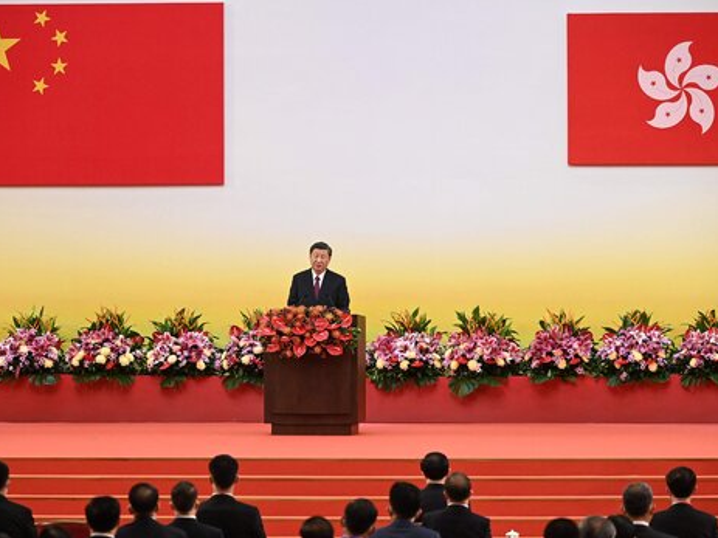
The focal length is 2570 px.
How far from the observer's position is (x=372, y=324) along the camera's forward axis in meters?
24.7

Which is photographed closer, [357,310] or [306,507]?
[306,507]

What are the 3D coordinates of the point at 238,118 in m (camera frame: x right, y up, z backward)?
(-1.17, 1.45, -24.82)

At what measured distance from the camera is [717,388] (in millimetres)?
22929

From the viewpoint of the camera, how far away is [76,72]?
2472 centimetres

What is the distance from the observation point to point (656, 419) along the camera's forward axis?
23.0 m

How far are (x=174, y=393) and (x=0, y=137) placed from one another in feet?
10.8

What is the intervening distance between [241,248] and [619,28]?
13.8 ft

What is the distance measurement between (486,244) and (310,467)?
28.1ft

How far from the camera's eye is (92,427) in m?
22.3

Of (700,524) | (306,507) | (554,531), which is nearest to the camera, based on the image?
(554,531)

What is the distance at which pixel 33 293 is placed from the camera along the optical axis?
81.7 ft

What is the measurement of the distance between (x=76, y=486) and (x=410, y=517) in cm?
654

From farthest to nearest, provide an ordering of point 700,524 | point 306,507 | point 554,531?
point 306,507, point 700,524, point 554,531

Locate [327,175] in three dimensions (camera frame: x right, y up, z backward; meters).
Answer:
(-0.30, 0.90, -24.82)

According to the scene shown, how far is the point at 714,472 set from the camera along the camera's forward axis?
1648cm

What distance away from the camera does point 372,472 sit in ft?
54.0

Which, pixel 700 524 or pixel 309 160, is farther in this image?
pixel 309 160

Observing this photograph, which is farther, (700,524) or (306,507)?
(306,507)

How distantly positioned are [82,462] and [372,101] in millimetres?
8730

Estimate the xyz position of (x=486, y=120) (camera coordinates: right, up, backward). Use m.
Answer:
(1.22, 1.43, -24.74)

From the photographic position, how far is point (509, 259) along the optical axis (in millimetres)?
24718

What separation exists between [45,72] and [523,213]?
189 inches
